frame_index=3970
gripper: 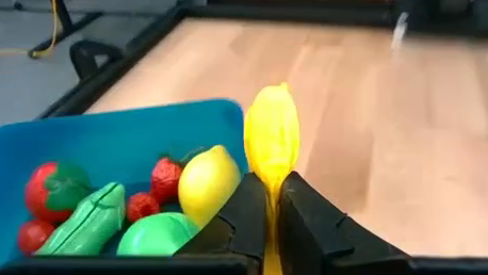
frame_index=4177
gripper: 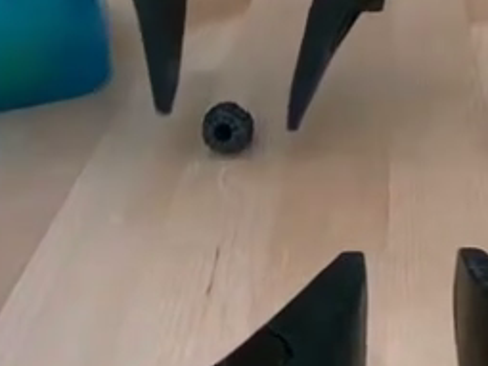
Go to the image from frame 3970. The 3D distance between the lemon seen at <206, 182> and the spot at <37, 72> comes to 98 in.
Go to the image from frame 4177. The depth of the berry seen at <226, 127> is 11 in.
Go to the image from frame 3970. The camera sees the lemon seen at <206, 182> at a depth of 9 in.
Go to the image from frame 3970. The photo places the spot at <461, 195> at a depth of 10 in.
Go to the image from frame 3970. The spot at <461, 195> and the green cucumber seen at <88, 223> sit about 10 in from each other.
